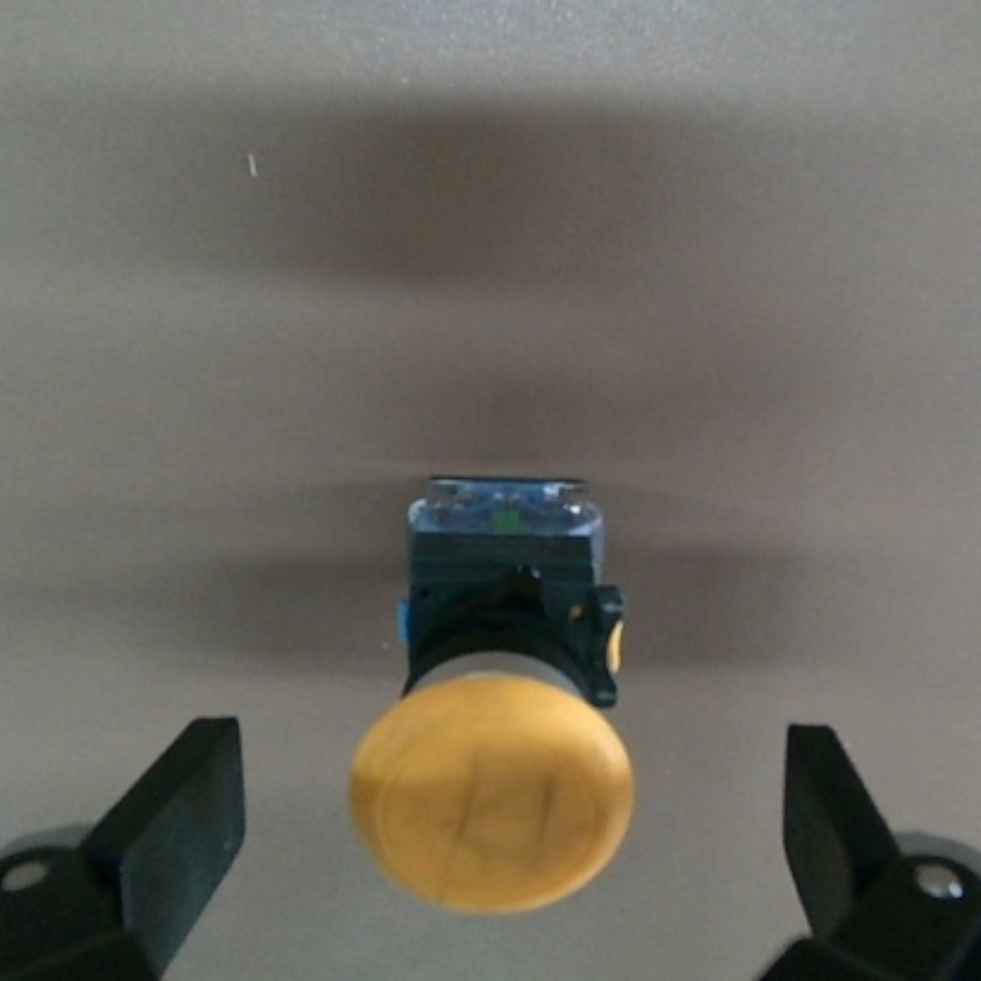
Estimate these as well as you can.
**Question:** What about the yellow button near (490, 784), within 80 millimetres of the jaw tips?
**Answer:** yes

